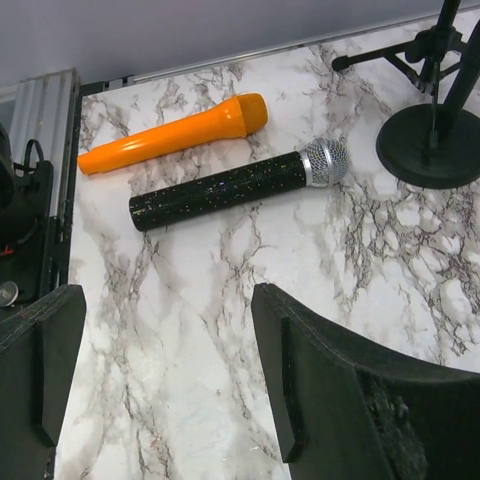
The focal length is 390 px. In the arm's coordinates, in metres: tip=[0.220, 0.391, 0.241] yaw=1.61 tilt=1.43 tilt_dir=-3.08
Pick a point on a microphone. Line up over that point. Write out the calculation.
Microphone: pixel (319, 165)
Going straight down, the gripper lands at: (220, 399)
Gap right in the picture: about 0.116 m
Gap up in the picture: about 0.207 m
Picture right, in the arm's axes = (cos(yaw), sin(yaw)) = (cos(1.61), sin(1.61)) = (-0.039, 0.999)
Picture up, in the arm's axes = (-sin(yaw), cos(yaw)) = (-0.999, -0.039)
Move = gap right * picture right + gap up * picture up = 0.116 * (-0.039, 0.999) + 0.207 * (-0.999, -0.039) = (-0.211, 0.108) m
Goal = tip + move = (0.220, 0.391) + (-0.211, 0.108) = (0.009, 0.499) m
Length of the move = sqrt((-0.211)^2 + 0.108^2) = 0.237 m
Lined up before the move (within 0.02 m)? 0.237 >= 0.02, so no
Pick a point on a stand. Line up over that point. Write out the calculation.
Stand: pixel (435, 145)
Going straight down, the gripper lands at: (220, 399)
Gap right in the picture: about 0.238 m
Gap up in the picture: about 0.230 m
Picture right, in the arm's axes = (cos(yaw), sin(yaw)) = (cos(1.61), sin(1.61)) = (-0.039, 0.999)
Picture up, in the arm's axes = (-sin(yaw), cos(yaw)) = (-0.999, -0.039)
Move = gap right * picture right + gap up * picture up = 0.238 * (-0.039, 0.999) + 0.230 * (-0.999, -0.039) = (-0.239, 0.229) m
Goal = tip + move = (0.220, 0.391) + (-0.239, 0.229) = (-0.019, 0.620) m
Length of the move = sqrt((-0.239)^2 + 0.229^2) = 0.331 m
Lined up before the move (within 0.02 m)? 0.331 >= 0.02, so no
